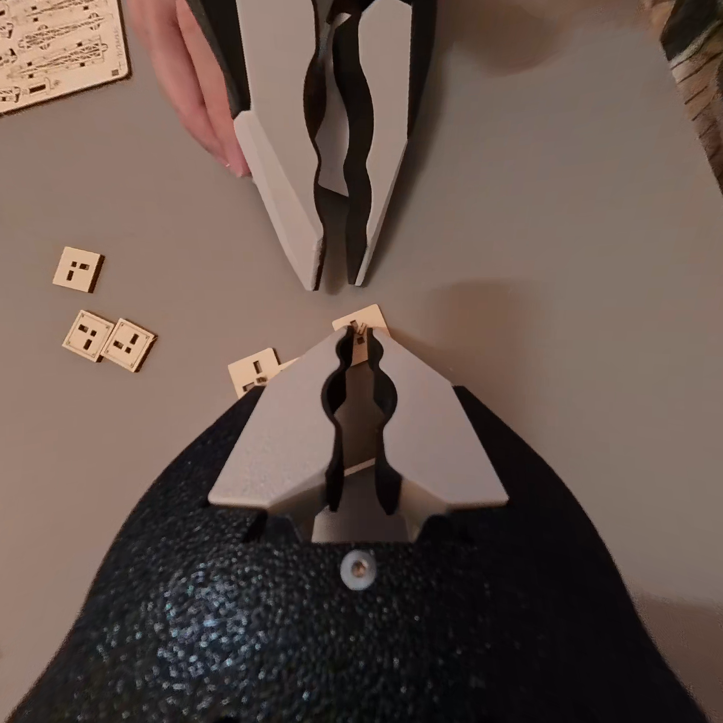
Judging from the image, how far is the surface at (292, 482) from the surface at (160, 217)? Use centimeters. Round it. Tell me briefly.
Roughly 18 centimetres in a straight line.
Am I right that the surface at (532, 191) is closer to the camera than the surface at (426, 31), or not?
no
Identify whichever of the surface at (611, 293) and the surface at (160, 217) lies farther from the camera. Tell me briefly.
Looks like the surface at (160, 217).
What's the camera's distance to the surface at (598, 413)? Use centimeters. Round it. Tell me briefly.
It's roughly 14 centimetres from the lens.
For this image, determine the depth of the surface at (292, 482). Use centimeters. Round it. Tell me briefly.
Somewhere near 7 centimetres.
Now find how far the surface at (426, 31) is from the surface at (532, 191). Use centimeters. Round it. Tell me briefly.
My estimate is 9 centimetres.
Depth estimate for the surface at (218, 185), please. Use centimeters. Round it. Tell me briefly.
The camera is 17 centimetres from the surface at (218, 185).
